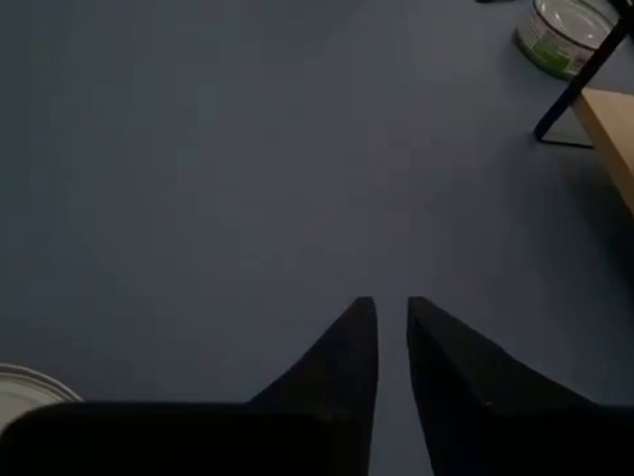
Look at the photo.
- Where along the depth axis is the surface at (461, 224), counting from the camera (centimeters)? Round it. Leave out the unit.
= 24
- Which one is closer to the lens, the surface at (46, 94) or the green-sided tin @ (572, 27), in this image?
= surface at (46, 94)
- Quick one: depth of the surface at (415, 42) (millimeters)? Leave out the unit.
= 334
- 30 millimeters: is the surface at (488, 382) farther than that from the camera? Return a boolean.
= True
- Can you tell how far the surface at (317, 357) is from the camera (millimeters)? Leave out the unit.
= 70
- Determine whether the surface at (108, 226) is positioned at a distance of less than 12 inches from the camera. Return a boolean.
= True
